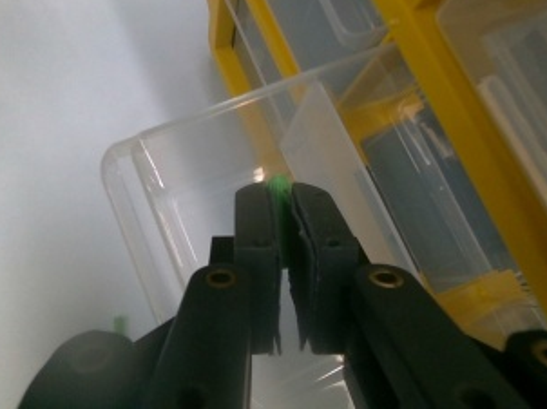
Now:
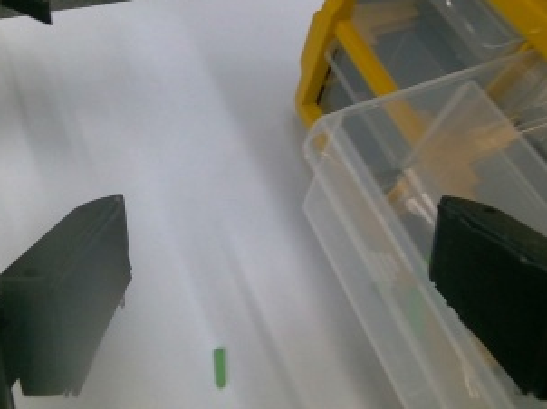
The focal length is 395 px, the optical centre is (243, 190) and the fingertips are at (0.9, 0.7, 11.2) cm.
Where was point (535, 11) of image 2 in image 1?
out of view
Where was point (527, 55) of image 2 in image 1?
[389, 49]
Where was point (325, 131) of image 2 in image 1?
[116, 158]
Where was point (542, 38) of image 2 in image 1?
[399, 32]
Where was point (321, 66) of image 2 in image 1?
[224, 9]
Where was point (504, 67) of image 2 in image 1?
[368, 61]
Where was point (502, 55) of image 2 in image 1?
[365, 47]
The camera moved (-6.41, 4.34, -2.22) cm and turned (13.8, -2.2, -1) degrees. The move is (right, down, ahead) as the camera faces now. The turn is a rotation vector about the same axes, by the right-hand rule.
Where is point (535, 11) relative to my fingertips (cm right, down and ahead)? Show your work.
Same point in image 1: out of view, so can't triangulate
Depth ≈ 16.1 cm
Right of the camera = (x - centre x) * depth / focal length = (535 - 243) * 16.1 / 395 = 11.9 cm
Down from the camera = (y - centre y) * depth / focal length = (11 - 190) * 16.1 / 395 = -7.3 cm
Offset = (right, down, depth) - fingertips = (11.9, -7.3, 16.1) - (0.9, 0.7, 11.2) = (11.0, -8.0, 4.9) cm
Between the fingers? no
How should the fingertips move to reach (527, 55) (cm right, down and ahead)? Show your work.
Same point in image 1: (389, 49)
Lens distortion: small
Corrected for the turn = (389, 49) rotated by (-13.8, 2.2, 1) degrees = (400, 151)
Disparity in x = 400 - 527 = -127 px
Pixels from centre = 400 - 243 = 157 px
Depth = (focal length * move right - pixels from centre * move ahead) / disparity = (395 * (-6.41) - 157 * (-2.22)) / (-127) = (-2531.95 - (-348.54)) / (-127) = -2183.41 / (-127) = 17.2 cm
Right of the camera ≈ 12.5 cm
Down from the camera ≈ -6.0 cm
Offset = (right, down, depth) - fingertips = (12.5, -6.0, 17.2) - (0.9, 0.7, 11.2) = (11.6, -6.7, 6.0) cm
Between the fingers? no
